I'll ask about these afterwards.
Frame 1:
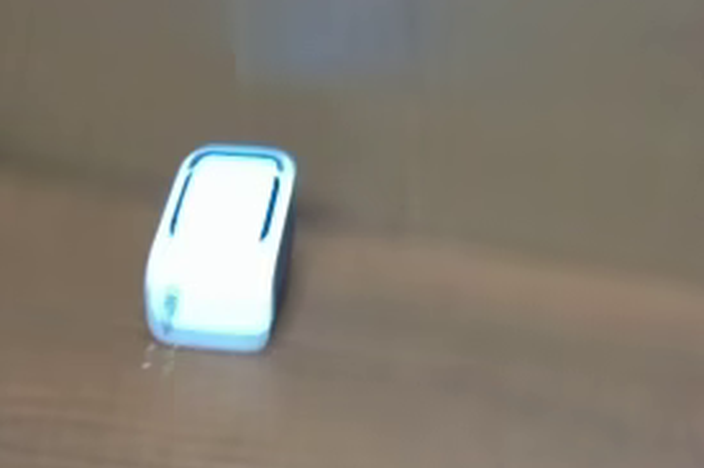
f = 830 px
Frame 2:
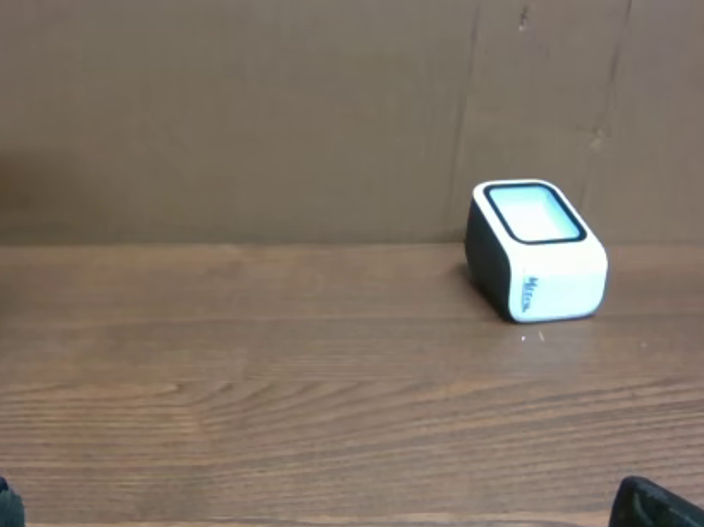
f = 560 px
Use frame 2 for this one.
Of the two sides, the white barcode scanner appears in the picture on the right.
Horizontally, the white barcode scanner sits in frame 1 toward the left.
